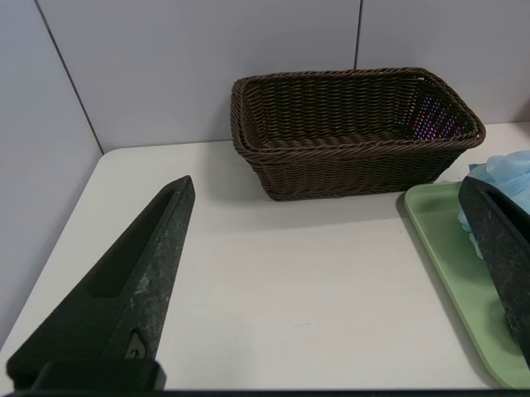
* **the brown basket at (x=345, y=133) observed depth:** 0.58 m
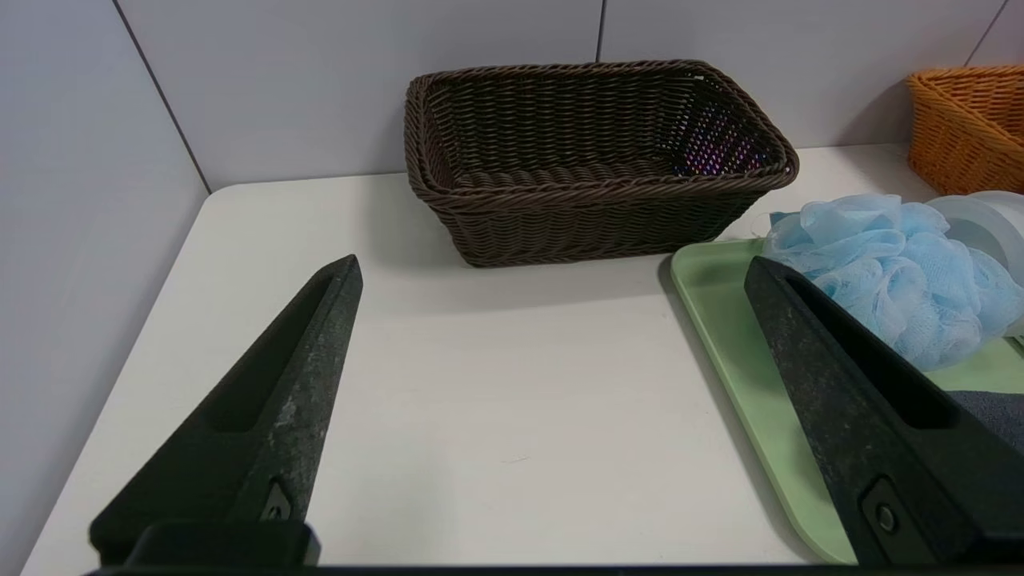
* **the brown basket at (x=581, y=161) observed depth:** 0.55 m
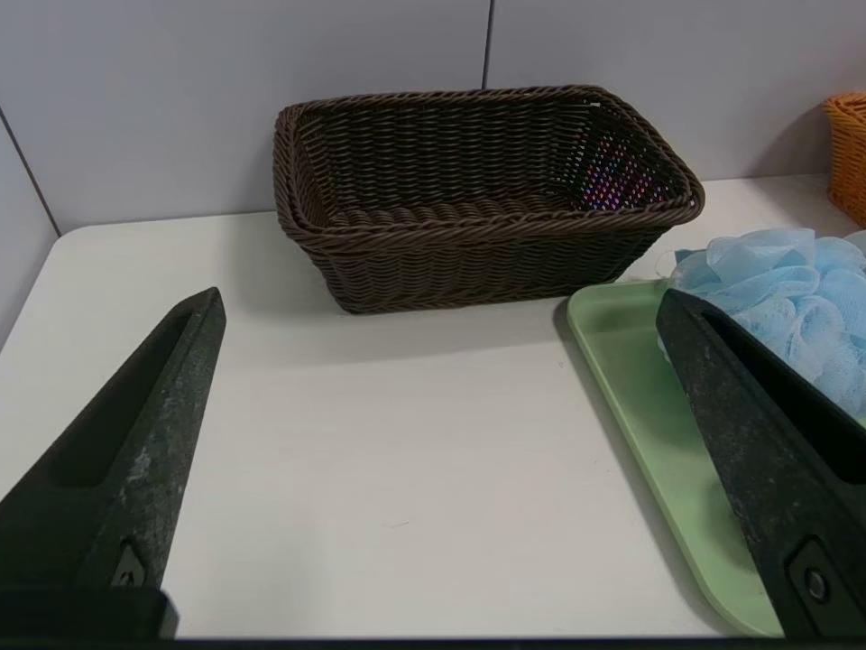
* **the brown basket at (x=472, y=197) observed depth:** 0.56 m
